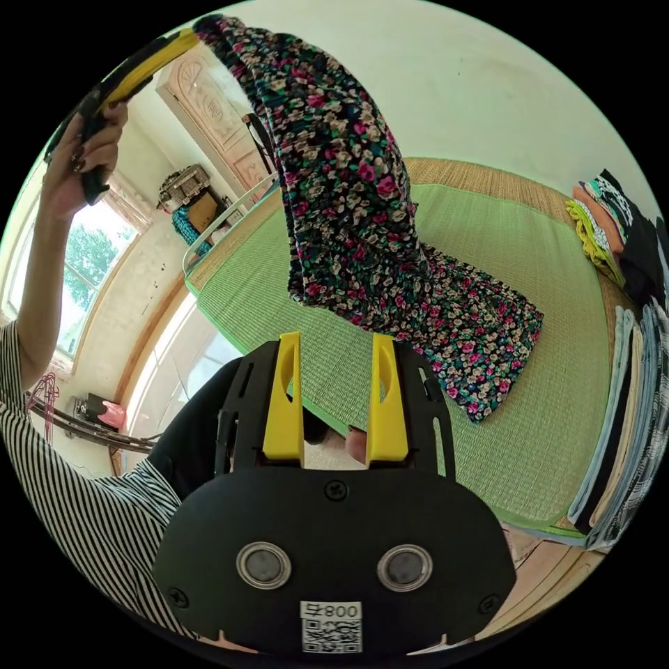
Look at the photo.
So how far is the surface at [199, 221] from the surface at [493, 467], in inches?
The direct distance between the surface at [199, 221] and the surface at [493, 467] works out to 97.0 in.
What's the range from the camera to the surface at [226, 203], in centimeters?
The surface at [226, 203] lies at roughly 151.4 cm from the camera.
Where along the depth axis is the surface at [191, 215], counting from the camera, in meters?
The range from the camera to the surface at [191, 215] is 1.379 m.
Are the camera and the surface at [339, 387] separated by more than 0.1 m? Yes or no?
Yes
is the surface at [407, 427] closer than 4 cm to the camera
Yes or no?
No
